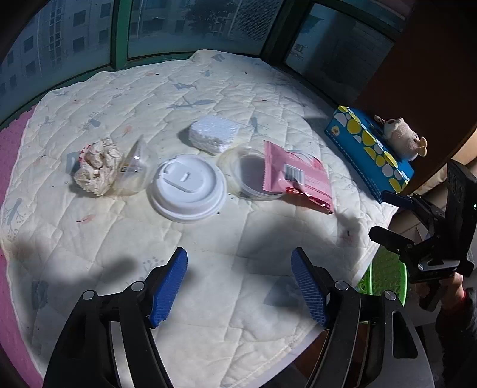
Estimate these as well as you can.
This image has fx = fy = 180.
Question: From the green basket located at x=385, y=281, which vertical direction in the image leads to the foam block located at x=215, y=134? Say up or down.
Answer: Up.

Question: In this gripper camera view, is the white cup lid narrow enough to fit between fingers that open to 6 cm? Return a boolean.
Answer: False

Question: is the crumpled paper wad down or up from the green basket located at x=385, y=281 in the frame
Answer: Up.

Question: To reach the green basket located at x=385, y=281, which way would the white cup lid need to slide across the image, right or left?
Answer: Right.

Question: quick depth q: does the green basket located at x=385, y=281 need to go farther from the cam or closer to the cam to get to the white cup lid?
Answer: Closer.

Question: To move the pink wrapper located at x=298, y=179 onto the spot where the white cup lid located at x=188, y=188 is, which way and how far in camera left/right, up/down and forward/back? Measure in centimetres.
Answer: 13.2 cm left; 1.4 cm down; 2.8 cm back.

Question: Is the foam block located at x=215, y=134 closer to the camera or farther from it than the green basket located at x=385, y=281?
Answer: Closer.

